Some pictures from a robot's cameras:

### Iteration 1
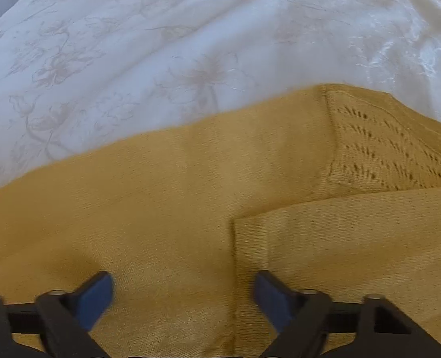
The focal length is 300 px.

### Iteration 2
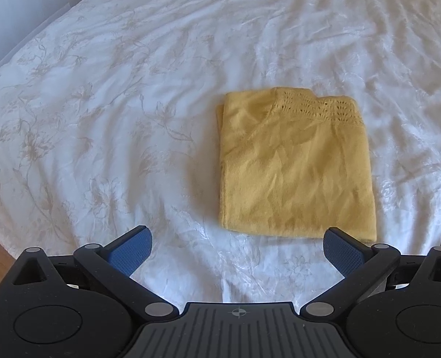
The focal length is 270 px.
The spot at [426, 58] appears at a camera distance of 0.472 m.
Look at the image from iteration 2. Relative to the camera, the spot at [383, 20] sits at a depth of 0.582 m.
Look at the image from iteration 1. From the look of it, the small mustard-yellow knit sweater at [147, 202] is 0.159 m from the camera.
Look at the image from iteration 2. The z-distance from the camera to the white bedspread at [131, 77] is 0.475 m.
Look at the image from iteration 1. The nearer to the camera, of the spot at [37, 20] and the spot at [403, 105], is the spot at [403, 105].
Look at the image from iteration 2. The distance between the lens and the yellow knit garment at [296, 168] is 0.332 m.
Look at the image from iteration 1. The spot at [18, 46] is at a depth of 0.315 m.
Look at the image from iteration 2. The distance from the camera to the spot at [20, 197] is 0.356 m.
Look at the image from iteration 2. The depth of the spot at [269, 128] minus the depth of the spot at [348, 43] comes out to -0.138 m.
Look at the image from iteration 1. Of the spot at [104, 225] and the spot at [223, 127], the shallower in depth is the spot at [104, 225].
